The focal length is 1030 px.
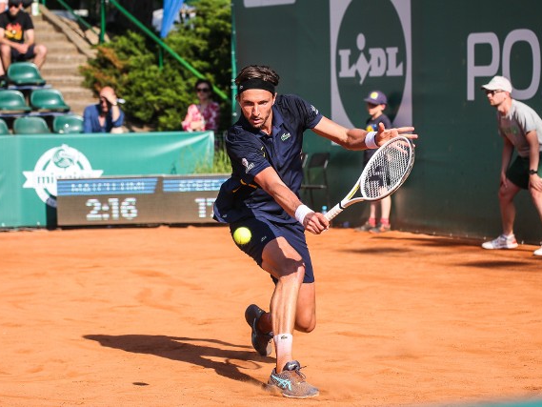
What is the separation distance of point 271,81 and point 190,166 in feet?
30.7

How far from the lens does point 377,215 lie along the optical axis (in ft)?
45.5

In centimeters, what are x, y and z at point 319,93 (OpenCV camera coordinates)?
(69, -155, 1461)

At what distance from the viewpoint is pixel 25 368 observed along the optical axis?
6.59m

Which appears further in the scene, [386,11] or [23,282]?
[386,11]

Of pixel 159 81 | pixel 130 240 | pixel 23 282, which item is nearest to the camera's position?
pixel 23 282

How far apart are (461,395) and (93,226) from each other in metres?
9.72

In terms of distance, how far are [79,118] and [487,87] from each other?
771cm

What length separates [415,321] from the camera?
25.6ft

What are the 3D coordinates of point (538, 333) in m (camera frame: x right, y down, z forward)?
(1.90, 0.92, 7.29)

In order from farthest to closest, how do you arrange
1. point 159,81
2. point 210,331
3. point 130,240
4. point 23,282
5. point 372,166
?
point 159,81, point 130,240, point 23,282, point 210,331, point 372,166

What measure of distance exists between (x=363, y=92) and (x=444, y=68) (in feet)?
5.24

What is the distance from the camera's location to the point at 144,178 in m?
14.3

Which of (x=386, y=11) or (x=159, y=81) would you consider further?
(x=159, y=81)

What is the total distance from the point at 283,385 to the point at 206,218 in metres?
8.87

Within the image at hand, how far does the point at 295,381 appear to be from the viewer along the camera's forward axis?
5581 mm

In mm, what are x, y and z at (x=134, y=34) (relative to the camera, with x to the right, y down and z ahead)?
(-2669, -3304, 20220)

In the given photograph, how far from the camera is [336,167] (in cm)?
1449

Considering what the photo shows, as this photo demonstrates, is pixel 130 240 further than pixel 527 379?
Yes

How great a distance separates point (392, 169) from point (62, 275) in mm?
5513

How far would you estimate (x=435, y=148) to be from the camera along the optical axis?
42.2 feet

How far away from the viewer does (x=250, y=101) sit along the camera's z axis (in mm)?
5661

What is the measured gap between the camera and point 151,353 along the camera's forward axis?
23.0 ft
